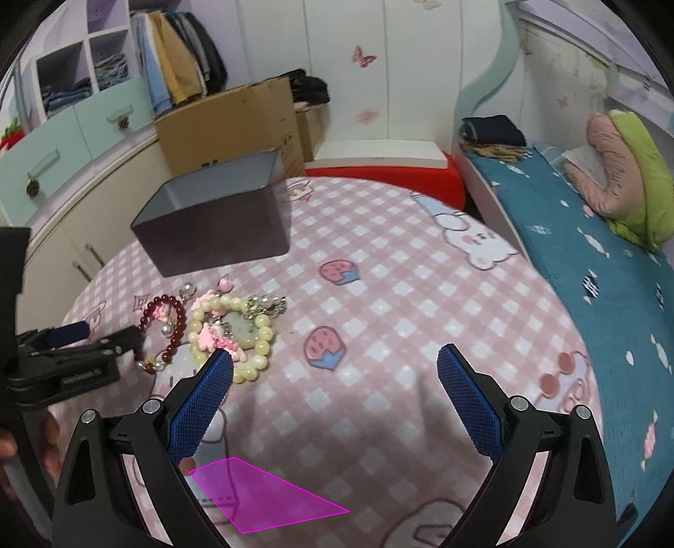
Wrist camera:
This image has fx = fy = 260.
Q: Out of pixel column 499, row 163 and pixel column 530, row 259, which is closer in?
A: Pixel column 530, row 259
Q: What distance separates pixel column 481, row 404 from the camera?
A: 6.8 cm
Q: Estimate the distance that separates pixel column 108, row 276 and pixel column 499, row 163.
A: 141.8 cm
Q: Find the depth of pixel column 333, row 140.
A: 137.8 cm
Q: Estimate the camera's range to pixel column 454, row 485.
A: 9.5 cm
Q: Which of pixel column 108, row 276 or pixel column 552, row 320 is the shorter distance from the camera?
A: Pixel column 552, row 320
